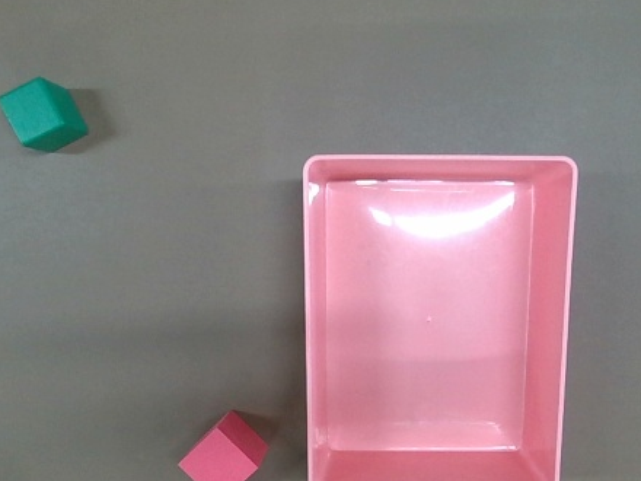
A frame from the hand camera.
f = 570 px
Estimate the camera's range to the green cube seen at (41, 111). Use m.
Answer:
About 0.530 m
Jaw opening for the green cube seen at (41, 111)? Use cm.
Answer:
About 6.4 cm
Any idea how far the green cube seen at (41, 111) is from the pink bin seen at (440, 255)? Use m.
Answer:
About 0.412 m
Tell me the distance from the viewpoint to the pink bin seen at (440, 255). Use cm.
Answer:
About 59.5 cm
